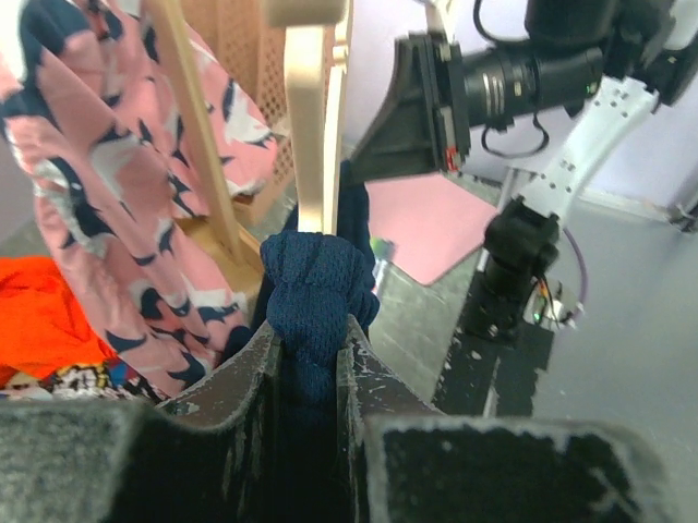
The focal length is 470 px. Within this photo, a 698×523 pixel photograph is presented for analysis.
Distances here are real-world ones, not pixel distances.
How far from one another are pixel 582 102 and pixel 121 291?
411 millimetres

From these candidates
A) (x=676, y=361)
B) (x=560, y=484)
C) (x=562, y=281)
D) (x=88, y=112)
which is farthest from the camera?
(x=562, y=281)

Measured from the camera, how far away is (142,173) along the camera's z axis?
0.43 m

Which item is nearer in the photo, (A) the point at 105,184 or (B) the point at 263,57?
(A) the point at 105,184

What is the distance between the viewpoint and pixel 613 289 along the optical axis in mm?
692

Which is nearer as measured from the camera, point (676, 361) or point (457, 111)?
point (457, 111)

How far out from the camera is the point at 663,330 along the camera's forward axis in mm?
644

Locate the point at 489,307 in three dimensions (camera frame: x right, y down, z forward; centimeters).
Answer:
(19.2, 6.4, 64.9)

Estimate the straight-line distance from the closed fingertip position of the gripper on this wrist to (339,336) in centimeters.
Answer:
3.7

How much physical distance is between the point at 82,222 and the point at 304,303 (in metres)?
0.30

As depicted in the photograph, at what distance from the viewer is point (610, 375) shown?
59.7 cm

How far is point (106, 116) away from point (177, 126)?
1.176ft

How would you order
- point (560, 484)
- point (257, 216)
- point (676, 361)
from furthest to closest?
point (257, 216) → point (676, 361) → point (560, 484)

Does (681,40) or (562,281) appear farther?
(562,281)

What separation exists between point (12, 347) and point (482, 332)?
1.881 feet

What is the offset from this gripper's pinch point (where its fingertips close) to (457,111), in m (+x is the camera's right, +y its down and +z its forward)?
(0.089, -0.128, 0.196)

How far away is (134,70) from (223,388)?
0.59 m

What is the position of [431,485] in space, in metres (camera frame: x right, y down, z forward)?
(0.005, 0.015, 0.031)

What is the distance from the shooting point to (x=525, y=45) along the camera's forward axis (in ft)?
1.14

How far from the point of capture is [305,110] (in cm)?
9.1

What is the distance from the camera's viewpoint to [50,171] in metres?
0.30

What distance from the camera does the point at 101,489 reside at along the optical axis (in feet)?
0.10

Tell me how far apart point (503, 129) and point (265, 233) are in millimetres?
462

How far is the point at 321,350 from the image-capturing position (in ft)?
0.36

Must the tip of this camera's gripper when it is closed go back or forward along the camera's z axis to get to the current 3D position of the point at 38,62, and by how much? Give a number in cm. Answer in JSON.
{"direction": "forward", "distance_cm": 12.8}

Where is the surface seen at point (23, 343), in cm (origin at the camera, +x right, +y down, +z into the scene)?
(-37.4, 9.5, 52.5)

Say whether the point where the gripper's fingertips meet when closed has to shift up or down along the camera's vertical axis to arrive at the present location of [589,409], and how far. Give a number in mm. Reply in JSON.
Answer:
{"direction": "down", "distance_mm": 158}
